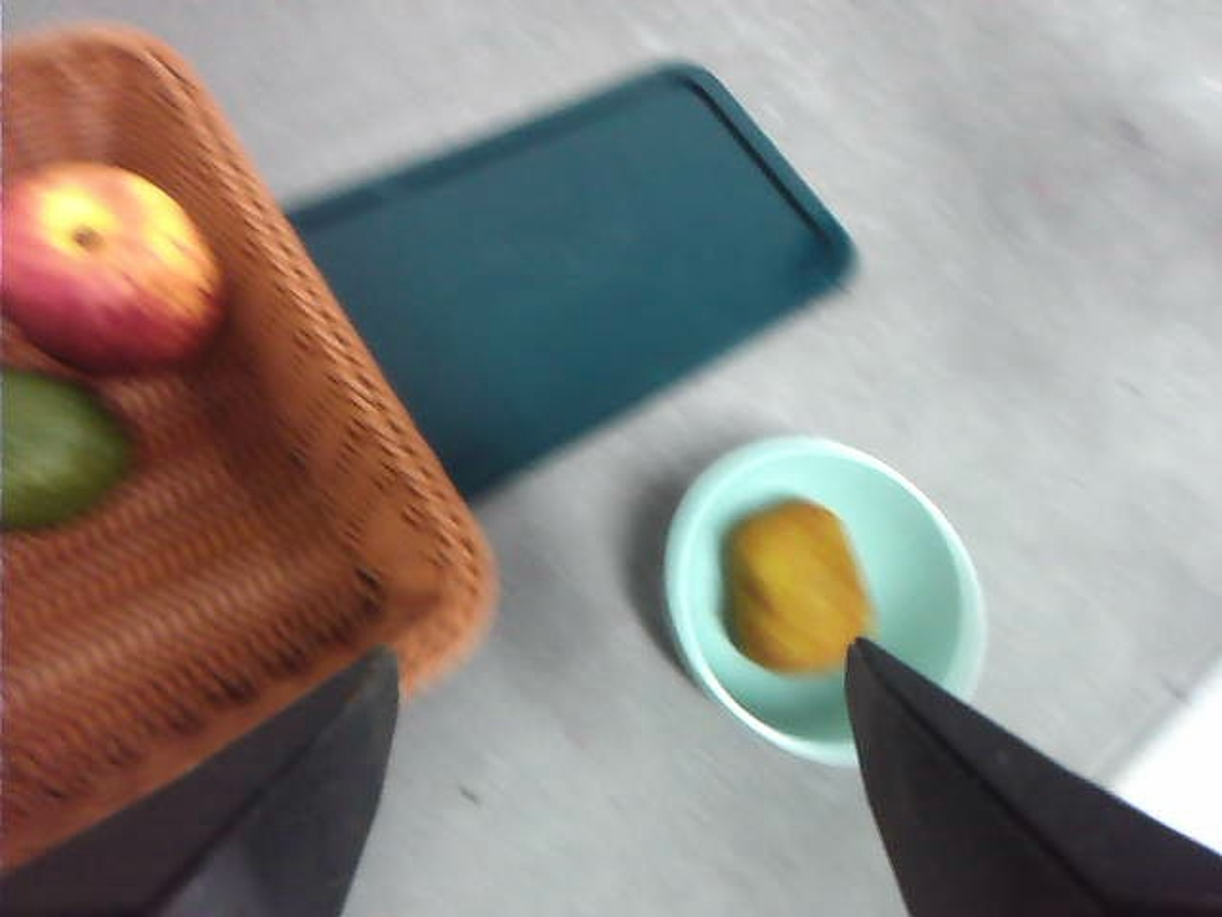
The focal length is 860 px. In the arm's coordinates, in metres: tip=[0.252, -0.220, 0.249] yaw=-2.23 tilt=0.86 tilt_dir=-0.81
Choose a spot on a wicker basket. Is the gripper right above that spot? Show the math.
Wicker basket: at (287, 533)
Where the gripper would land: (528, 825)
Error right in the image ≈ -0.098 m
Error up in the image ≈ 0.100 m
Image right, in the arm's axes = (cos(yaw), sin(yaw)) = (cos(-2.23), sin(-2.23)) = (-0.612, -0.790)
Image up, in the arm's axes = (-sin(yaw), cos(yaw)) = (0.790, -0.612)
Move = error right × image right + error up × image up = -0.098 × (-0.612, -0.790) + 0.100 × (0.790, -0.612) = (0.139, 0.016) m
New position = tip + move = (0.252, -0.220) + (0.139, 0.016) = (0.391, -0.204) m
Length of the move = √(0.139² + 0.016²) = 0.140 m
Lined up (within 0.02 m)? 0.140 ≥ 0.02, so no
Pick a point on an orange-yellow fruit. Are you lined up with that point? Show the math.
Orange-yellow fruit: at (799, 606)
Where the gripper would land: (528, 825)
Error right in the image ≈ 0.097 m
Error up in the image ≈ 0.074 m
Image right, in the arm's axes = (cos(yaw), sin(yaw)) = (cos(-2.23), sin(-2.23)) = (-0.612, -0.790)
Image up, in the arm's axes = (-sin(yaw), cos(yaw)) = (0.790, -0.612)
Move = error right × image right + error up × image up = 0.097 × (-0.612, -0.790) + 0.074 × (0.790, -0.612) = (-0.001, -0.122) m
New position = tip + move = (0.252, -0.220) + (-0.001, -0.122) = (0.251, -0.342) m
Length of the move = √((-0.001)² + (-0.122)²) = 0.122 m
Lined up (within 0.02 m)? 0.122 ≥ 0.02, so no
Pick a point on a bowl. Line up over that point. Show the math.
Bowl: at (913, 562)
Where the gripper would land: (528, 825)
Error right in the image ≈ 0.151 m
Error up in the image ≈ 0.098 m
Image right, in the arm's axes = (cos(yaw), sin(yaw)) = (cos(-2.23), sin(-2.23)) = (-0.612, -0.790)
Image up, in the arm's axes = (-sin(yaw), cos(yaw)) = (0.790, -0.612)
Move = error right × image right + error up × image up = 0.151 × (-0.612, -0.790) + 0.098 × (0.790, -0.612) = (-0.015, -0.179) m
New position = tip + move = (0.252, -0.220) + (-0.015, -0.179) = (0.237, -0.399) m
Length of the move = √((-0.015)² + (-0.179)²) = 0.180 m
Lined up before the move (within 0.02 m)? 0.180 ≥ 0.02, so no
